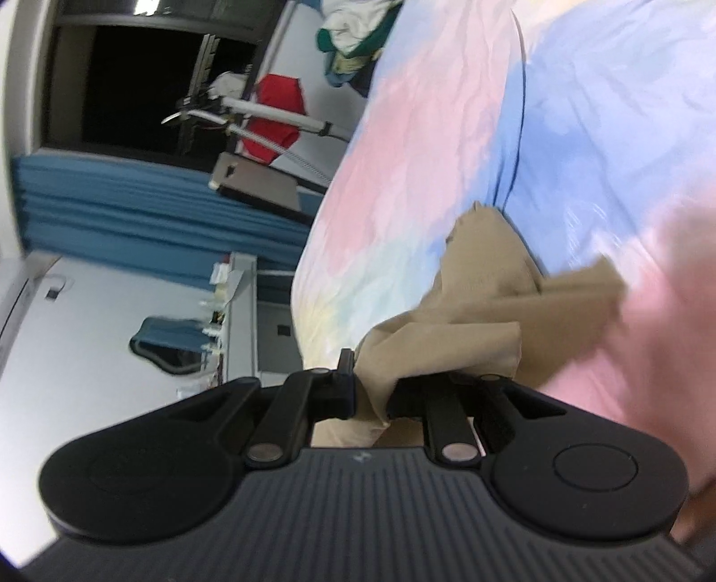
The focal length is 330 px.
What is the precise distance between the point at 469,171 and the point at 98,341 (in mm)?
2361

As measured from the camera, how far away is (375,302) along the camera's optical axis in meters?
0.505

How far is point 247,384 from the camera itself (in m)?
0.084

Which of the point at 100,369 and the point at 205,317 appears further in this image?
the point at 205,317

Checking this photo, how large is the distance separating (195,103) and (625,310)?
54.08 inches

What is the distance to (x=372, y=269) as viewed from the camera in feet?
1.730

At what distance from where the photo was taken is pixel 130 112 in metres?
1.636

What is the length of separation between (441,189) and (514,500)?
1.259 ft

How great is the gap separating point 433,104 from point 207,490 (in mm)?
479

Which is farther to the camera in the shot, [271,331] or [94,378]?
[271,331]

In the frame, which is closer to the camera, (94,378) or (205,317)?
(94,378)

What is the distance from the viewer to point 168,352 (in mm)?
1939

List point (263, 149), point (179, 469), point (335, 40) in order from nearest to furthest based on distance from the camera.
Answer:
point (179, 469), point (335, 40), point (263, 149)

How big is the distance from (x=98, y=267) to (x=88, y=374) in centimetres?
102.2

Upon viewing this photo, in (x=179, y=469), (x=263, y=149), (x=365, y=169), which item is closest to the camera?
(x=179, y=469)

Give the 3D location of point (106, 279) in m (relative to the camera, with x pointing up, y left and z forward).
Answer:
(0.045, 2.031, 2.044)

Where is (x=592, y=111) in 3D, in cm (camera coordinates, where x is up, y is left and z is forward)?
(14.2, -18.6, 19.8)

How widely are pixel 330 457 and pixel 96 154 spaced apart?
2.717 m

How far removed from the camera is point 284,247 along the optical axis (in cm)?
236.7

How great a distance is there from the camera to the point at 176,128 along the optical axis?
6.057 feet

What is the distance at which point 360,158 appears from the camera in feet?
1.999

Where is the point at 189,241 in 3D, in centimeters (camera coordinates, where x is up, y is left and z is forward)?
(31.7, 127.3, 216.5)

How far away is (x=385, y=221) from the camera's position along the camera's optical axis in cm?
50.7
